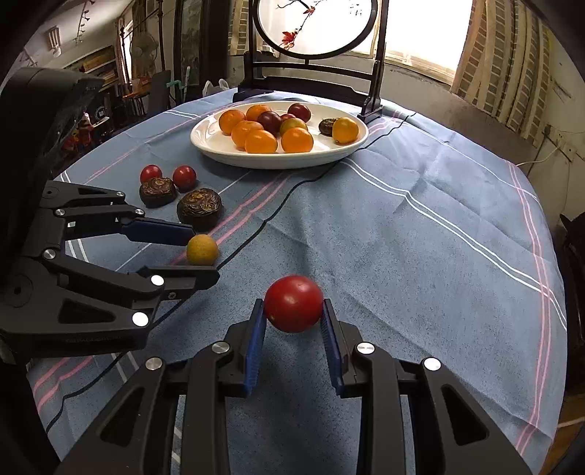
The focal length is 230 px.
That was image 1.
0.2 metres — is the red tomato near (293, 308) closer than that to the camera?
Yes.

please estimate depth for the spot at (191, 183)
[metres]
0.223

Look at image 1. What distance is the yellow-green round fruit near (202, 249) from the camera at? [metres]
0.155

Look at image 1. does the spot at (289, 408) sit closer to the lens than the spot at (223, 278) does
Yes.

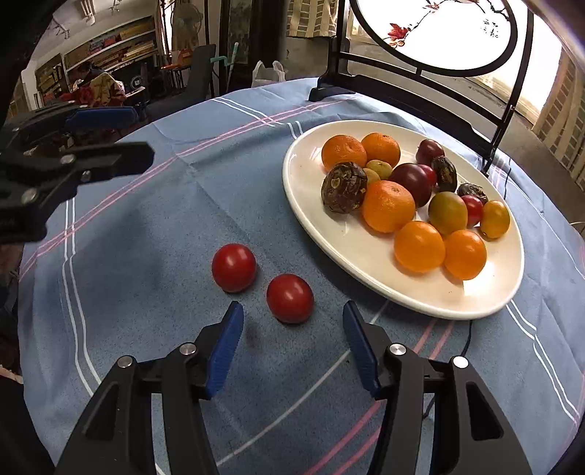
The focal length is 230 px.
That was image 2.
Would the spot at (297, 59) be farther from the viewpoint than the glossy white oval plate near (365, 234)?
Yes.

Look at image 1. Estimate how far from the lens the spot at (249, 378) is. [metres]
0.066

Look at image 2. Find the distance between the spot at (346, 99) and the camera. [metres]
0.368

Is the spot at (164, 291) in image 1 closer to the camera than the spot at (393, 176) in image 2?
Yes.

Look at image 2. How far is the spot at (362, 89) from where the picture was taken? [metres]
0.344

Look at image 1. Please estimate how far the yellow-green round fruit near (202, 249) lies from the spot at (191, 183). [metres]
0.109

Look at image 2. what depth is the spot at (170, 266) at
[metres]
0.152

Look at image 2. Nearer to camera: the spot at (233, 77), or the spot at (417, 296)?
spot at (417, 296)

